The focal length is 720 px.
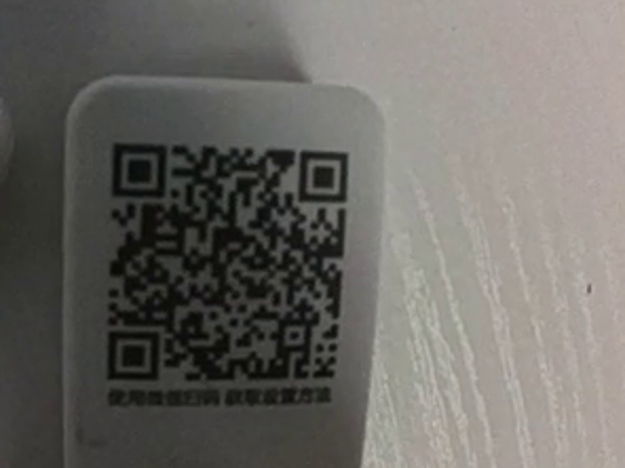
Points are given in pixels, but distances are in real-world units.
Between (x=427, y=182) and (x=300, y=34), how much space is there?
0.028 metres

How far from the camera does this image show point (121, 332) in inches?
2.85

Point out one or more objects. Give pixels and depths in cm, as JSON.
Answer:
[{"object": "white remote control", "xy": [224, 376], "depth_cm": 7.6}]

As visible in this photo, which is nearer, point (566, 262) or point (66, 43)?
point (66, 43)

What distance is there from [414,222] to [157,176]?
44 millimetres

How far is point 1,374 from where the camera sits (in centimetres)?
8.9

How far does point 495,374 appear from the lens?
111 mm

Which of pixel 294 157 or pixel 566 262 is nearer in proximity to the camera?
pixel 294 157

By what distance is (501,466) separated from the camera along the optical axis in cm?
11.4

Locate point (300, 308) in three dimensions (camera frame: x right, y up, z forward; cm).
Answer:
(-0.1, -0.8, 7.8)

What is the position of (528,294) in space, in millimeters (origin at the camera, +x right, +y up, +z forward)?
(34, -10, 110)

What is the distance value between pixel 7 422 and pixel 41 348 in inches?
0.47

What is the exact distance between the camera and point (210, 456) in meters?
0.077

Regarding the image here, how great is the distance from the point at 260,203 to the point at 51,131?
0.105 ft

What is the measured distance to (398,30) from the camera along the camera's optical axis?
0.099 m

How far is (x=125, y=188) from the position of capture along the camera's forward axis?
0.070 meters

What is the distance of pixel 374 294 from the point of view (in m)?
0.080
